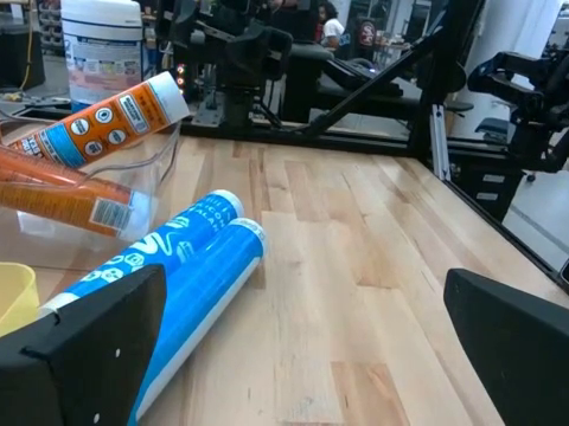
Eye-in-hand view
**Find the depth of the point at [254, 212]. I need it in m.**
0.459 m

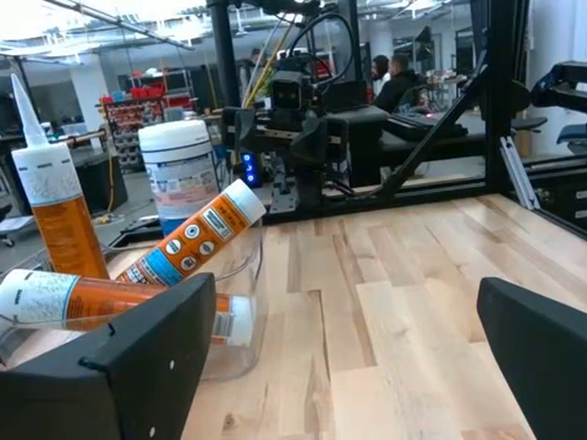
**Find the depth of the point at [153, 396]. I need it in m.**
0.074 m

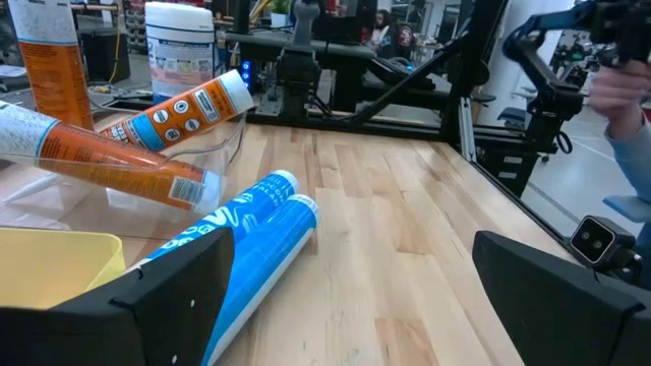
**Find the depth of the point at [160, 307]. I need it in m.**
0.066 m

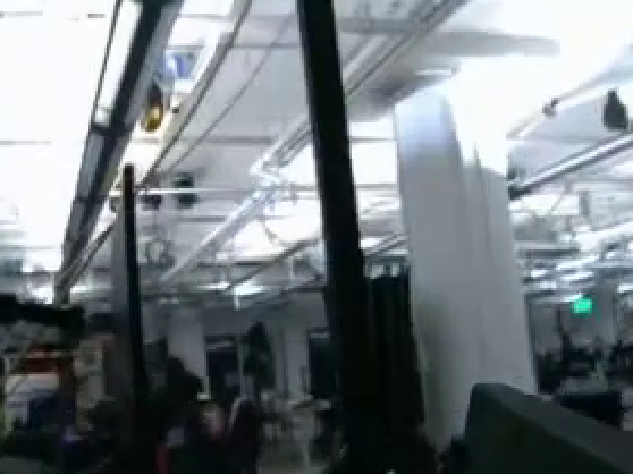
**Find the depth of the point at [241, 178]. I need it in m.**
4.520 m

